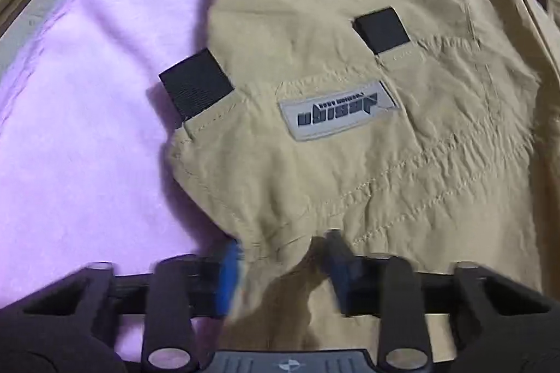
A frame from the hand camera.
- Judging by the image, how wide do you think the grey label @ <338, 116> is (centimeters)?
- 1.9cm
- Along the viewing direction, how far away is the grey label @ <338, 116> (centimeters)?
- 18.5cm
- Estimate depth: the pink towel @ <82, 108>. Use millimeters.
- 160mm
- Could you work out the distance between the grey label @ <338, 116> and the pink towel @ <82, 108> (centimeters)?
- 11.5cm
